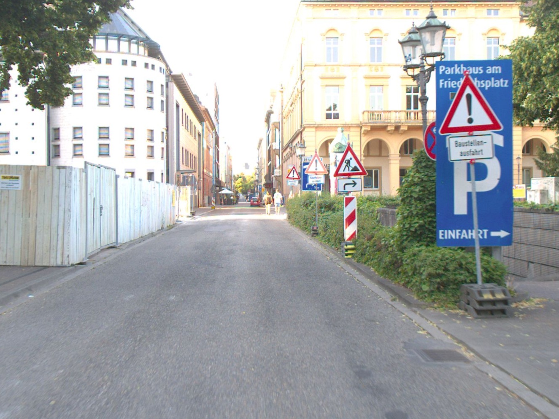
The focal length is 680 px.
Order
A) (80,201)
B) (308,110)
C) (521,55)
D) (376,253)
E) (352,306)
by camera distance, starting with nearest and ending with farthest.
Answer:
(352,306), (376,253), (80,201), (521,55), (308,110)

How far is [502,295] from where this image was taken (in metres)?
8.60

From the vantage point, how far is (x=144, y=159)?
2052 inches

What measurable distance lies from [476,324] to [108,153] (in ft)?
149

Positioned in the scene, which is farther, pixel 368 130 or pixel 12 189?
pixel 368 130

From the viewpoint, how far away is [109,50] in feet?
169

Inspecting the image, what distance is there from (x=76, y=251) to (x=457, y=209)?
27.4ft

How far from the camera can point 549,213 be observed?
1649 cm

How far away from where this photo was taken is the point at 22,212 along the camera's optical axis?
14007 mm

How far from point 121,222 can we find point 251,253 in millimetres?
5094

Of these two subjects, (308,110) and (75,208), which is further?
(308,110)

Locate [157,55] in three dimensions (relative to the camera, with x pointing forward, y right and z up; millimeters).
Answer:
(59828, -10822, 13033)

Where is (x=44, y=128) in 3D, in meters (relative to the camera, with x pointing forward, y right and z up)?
(49.65, -17.35, 5.68)

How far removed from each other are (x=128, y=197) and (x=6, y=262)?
785 cm

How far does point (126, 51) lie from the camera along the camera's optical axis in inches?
2082

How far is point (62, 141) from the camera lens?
166ft

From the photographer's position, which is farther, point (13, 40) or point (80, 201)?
point (13, 40)

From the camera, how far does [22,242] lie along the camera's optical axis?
14.0 meters

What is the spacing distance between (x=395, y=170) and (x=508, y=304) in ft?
171

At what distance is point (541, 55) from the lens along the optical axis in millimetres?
22310

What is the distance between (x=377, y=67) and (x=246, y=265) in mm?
47879

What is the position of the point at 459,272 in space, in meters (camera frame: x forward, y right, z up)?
(9.49, 2.48, -0.82)

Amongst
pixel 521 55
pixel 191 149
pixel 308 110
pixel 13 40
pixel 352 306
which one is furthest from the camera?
pixel 191 149
